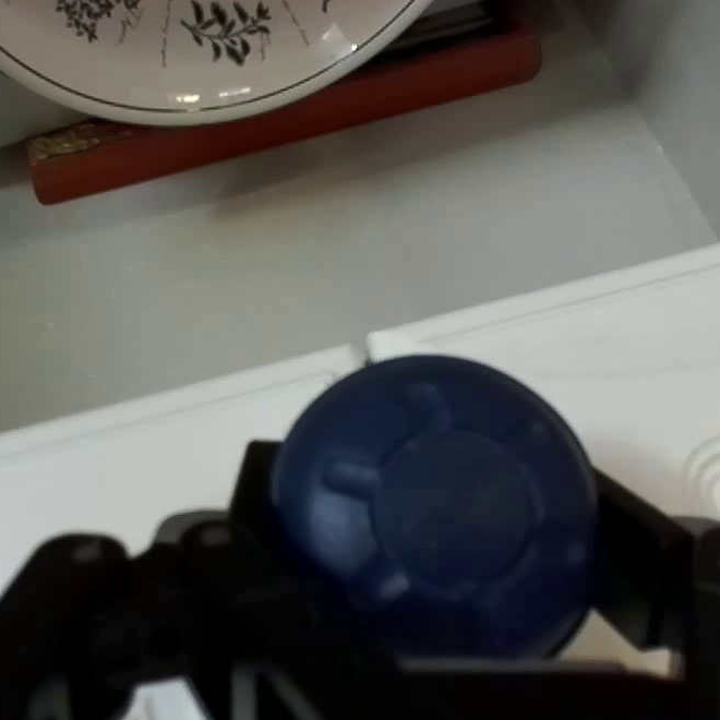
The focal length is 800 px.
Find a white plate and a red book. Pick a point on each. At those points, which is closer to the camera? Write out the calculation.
White plate: pixel (144, 61), depth ≈ 53.5 cm
Red book: pixel (95, 156), depth ≈ 65.6 cm
Depths: 53.5 < 65.6
Closer: white plate
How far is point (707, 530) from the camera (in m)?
0.123
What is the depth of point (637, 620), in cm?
13.1
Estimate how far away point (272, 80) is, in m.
0.555
